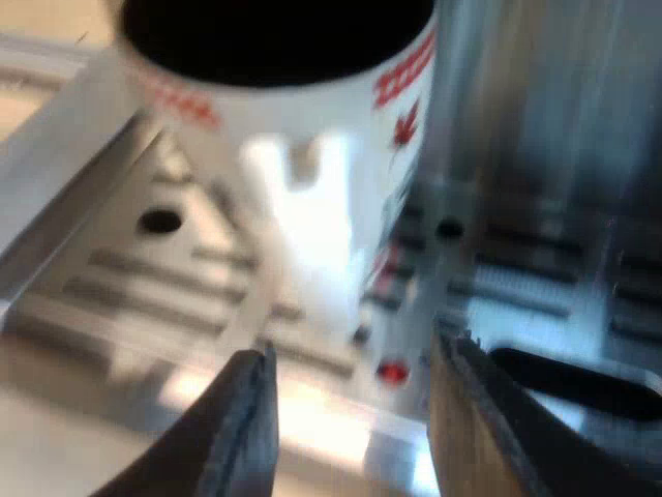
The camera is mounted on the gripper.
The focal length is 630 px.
Q1. Is the handle near column 310, row 228 located more distant from the camera compared to point column 83, row 158?
A1. no

Q2. Give the 3D distance separating the handle near column 310, row 228 and point column 42, row 154. [cm]
A2. roughly 18.7 centimetres

Q3. Which of the two, point column 47, row 38 or point column 614, row 398, is further from the camera?
A3. point column 47, row 38

Q4. Report the depth value at point column 116, row 121. [cm]
A4. roughly 30.7 centimetres

Q5. Guess how far point column 297, row 396 is from the lens. [cm]
A5. roughly 20.4 centimetres

